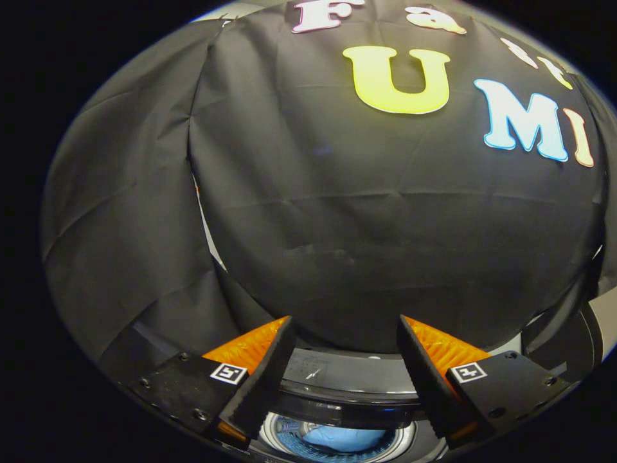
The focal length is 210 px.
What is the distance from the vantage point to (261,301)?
2.358ft

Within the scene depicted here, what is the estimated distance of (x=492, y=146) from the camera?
0.397 meters

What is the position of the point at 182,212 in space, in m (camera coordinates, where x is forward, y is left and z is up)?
(0.533, 0.370, 0.065)

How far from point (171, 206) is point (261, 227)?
28.9cm

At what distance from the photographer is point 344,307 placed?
0.693 meters

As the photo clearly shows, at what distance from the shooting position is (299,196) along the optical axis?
593 millimetres

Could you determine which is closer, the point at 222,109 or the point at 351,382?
the point at 351,382

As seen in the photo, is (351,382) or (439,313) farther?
(439,313)

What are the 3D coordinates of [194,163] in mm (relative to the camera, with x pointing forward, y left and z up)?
(530, 349, 230)

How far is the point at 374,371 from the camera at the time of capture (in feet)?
0.744

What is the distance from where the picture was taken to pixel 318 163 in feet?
1.839

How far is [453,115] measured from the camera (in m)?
0.415

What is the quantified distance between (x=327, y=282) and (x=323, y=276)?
0.030 meters

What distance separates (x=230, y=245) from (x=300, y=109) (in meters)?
0.508

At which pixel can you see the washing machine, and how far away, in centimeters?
[344, 373], 23.3 centimeters

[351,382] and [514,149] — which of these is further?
[514,149]

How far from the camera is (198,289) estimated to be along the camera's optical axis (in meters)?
0.575

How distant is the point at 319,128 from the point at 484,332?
113.6cm
